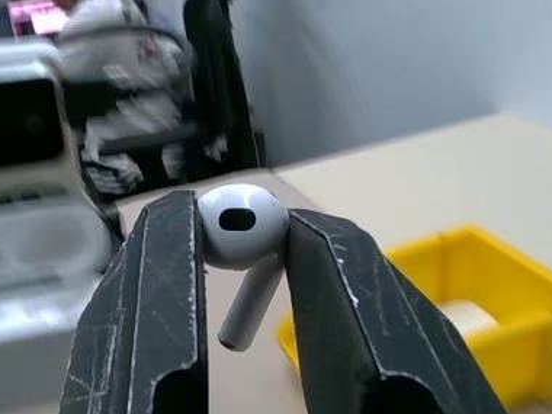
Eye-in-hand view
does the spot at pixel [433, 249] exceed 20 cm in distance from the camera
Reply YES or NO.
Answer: YES
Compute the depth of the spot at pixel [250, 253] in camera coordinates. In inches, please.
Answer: It's about 3.7 in away.
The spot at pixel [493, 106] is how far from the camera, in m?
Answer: Estimated at 0.899 m.
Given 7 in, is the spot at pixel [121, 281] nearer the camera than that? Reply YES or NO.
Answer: YES
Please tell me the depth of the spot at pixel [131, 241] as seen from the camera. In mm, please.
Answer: About 78 mm.
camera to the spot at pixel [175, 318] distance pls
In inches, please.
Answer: Estimated at 2.5 in.
